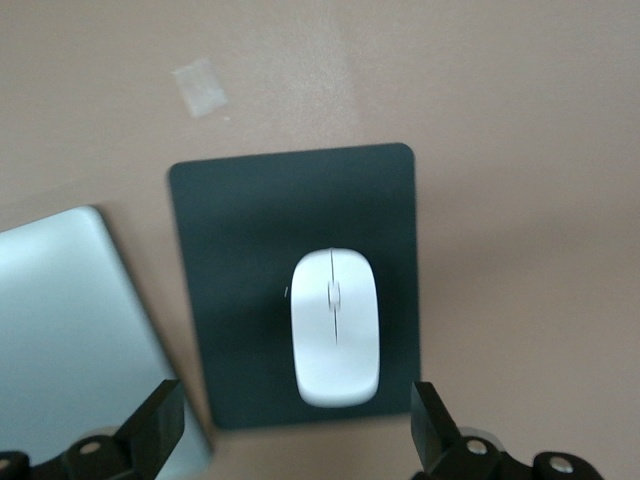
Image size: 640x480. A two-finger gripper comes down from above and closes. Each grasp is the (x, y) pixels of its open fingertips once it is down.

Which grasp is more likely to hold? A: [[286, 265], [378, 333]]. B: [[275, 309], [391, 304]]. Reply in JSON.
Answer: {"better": "B", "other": "finger_hits_object"}

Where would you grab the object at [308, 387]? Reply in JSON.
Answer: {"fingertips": [[278, 335], [391, 326]]}

